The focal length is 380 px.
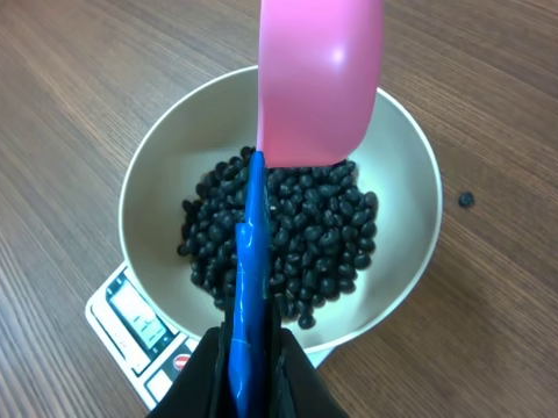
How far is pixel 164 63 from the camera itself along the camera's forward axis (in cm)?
38.8

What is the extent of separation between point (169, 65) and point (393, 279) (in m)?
0.316

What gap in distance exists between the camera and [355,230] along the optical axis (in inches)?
9.50

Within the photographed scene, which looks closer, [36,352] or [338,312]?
[338,312]

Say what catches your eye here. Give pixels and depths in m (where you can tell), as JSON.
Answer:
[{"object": "blue handle", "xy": [255, 256], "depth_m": 0.092}, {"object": "pink scoop", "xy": [319, 80]}]

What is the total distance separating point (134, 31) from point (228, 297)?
34.3cm

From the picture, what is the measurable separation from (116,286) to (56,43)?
33.0 cm

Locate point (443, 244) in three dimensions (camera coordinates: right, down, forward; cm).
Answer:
(11.7, 2.5, 27.8)

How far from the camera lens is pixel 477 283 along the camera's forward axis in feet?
0.866

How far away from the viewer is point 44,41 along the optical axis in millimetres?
432

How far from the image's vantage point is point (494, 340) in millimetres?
249

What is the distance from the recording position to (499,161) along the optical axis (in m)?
0.297

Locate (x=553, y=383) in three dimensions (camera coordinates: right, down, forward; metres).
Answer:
(0.164, 0.105, 0.237)

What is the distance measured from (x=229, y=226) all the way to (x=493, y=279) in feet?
0.594

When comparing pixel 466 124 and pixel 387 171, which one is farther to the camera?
pixel 466 124

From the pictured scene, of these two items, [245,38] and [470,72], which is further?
[245,38]

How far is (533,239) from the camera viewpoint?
27.1cm

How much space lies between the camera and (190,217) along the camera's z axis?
0.838 ft
